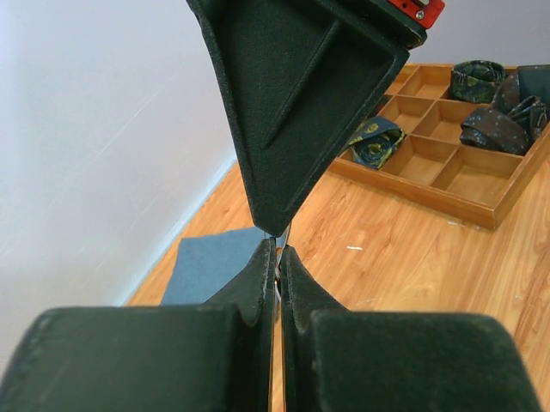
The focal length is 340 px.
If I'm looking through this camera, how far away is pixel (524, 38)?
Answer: around 549 millimeters
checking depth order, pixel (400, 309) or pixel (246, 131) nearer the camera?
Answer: pixel (246, 131)
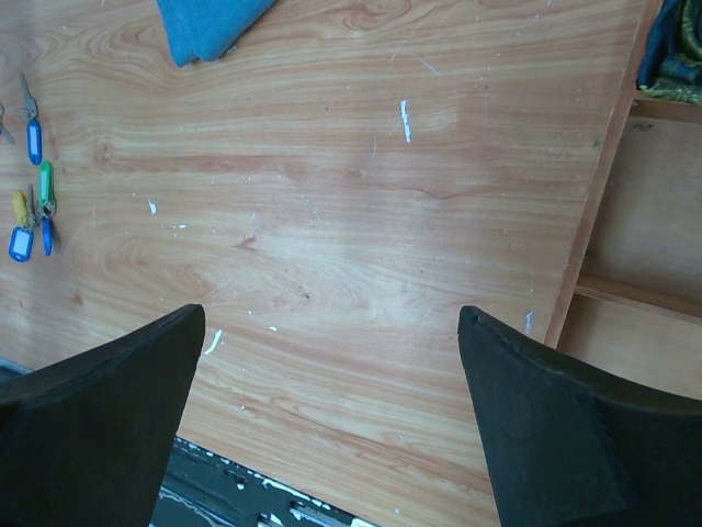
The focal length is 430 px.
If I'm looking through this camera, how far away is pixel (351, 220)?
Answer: around 297 millimeters
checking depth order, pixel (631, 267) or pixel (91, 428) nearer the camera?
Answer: pixel (91, 428)
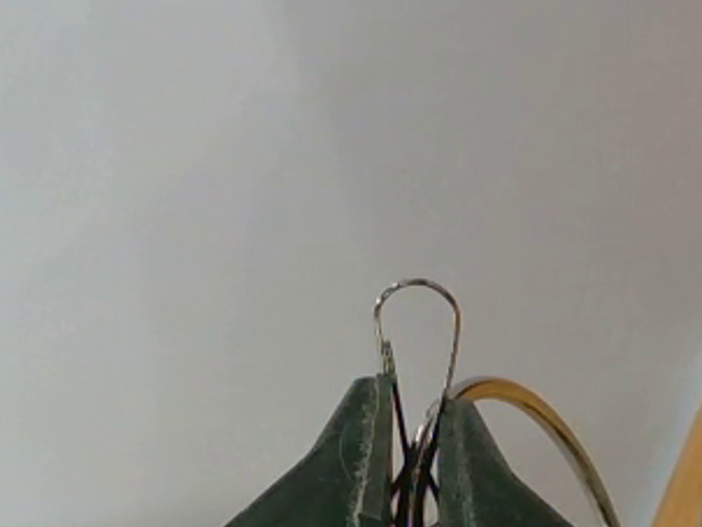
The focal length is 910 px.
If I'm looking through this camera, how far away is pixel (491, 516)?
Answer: around 87 millimeters
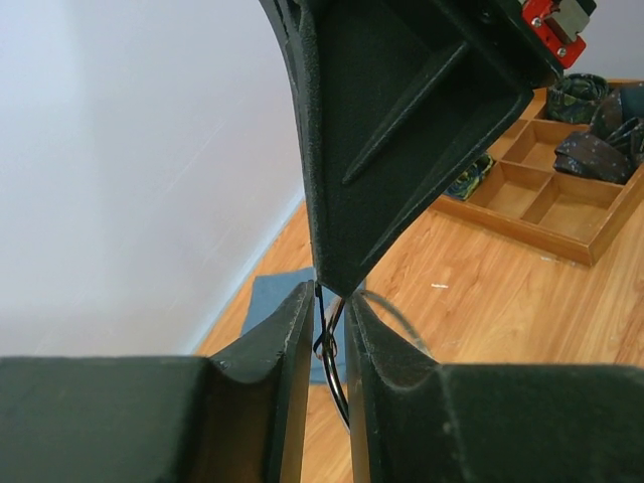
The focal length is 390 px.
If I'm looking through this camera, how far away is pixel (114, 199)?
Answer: around 674 millimeters
